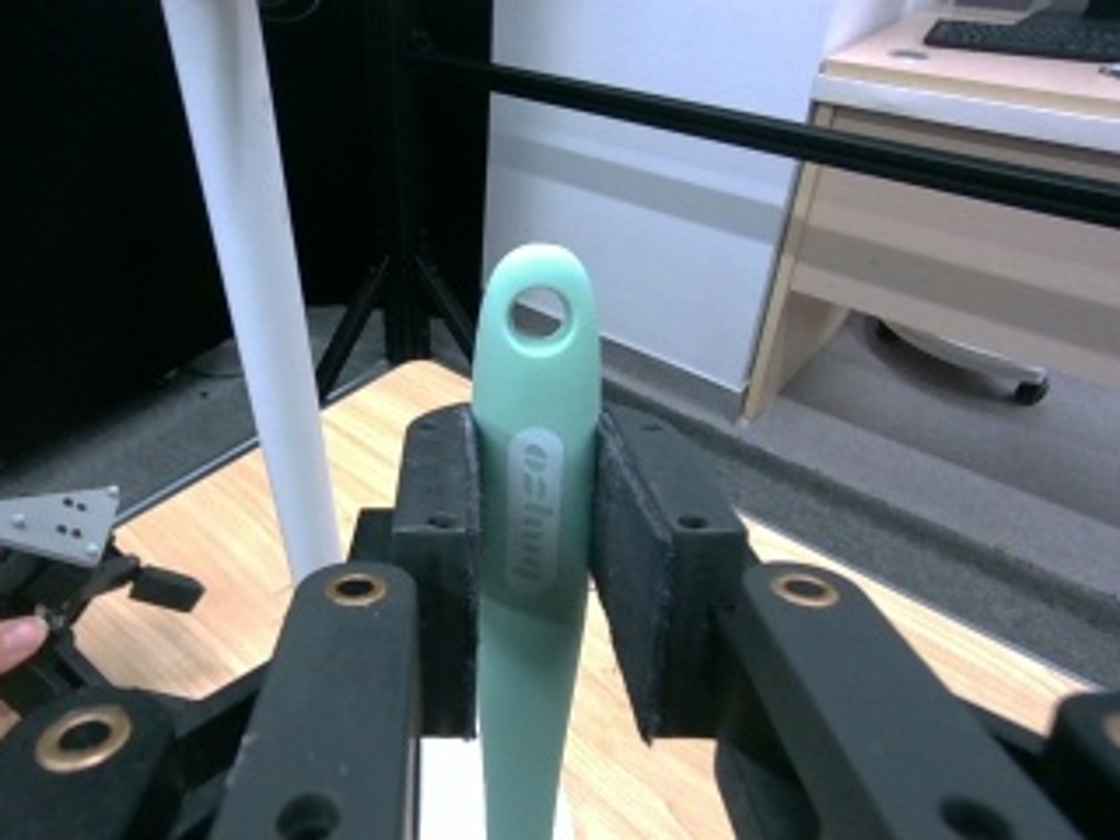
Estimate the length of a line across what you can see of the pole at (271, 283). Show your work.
Physical span ≈ 1.8 cm
Edges: (226, 292), (298, 278)
Apparent span = sqrt((298 - 226)^2 + (292 - 278)^2) = 73 px
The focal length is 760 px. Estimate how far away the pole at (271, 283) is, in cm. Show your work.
Distance = focal length * physical span / apparent span = 760 * 1.8 / 73 = 18.7 cm
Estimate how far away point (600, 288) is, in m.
1.729
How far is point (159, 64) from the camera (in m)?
1.306
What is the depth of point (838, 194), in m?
1.323
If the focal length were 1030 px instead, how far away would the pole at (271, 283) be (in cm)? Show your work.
Distance = focal length * physical span / apparent span = 1030 * 1.8 / 73 = 25.4 cm
